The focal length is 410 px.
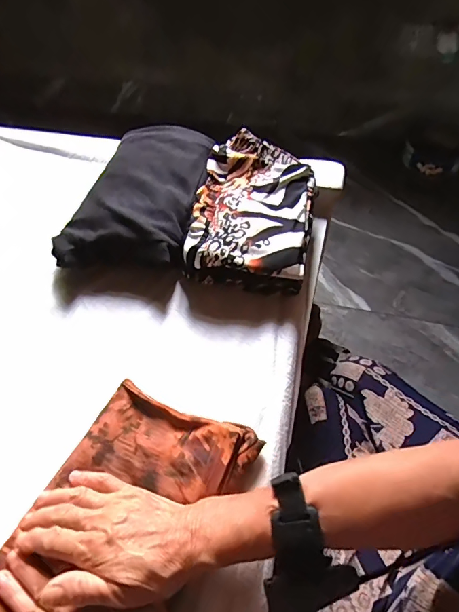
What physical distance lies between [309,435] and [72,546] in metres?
0.318

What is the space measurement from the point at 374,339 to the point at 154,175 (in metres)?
0.791

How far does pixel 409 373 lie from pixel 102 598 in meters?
0.955

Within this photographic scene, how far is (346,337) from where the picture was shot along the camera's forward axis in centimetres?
110.1

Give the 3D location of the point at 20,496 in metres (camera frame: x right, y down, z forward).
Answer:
(-0.206, 0.188, 0.410)

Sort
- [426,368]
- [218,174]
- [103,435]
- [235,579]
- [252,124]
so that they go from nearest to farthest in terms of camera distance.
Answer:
1. [235,579]
2. [103,435]
3. [218,174]
4. [426,368]
5. [252,124]

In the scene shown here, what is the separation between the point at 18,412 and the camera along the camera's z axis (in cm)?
46.1

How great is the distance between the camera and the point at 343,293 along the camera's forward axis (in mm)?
1234

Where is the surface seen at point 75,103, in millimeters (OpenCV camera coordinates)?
(-680, -897, 1834)

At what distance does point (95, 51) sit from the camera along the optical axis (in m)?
1.661

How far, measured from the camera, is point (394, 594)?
0.387 metres

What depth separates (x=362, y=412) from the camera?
61.9 cm

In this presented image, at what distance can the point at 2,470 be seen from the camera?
0.422 metres

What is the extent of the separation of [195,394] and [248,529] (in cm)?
17.2

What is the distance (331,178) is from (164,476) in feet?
1.960

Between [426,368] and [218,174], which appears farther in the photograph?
[426,368]

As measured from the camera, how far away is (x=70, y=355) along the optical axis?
496 mm

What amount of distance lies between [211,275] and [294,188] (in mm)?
178

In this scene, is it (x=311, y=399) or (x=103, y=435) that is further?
(x=311, y=399)

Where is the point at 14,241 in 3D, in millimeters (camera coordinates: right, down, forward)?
(-312, -93, 602)

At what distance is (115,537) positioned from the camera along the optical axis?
0.316 m

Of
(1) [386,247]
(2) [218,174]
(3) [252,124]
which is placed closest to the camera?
(2) [218,174]

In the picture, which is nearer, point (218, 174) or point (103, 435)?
point (103, 435)
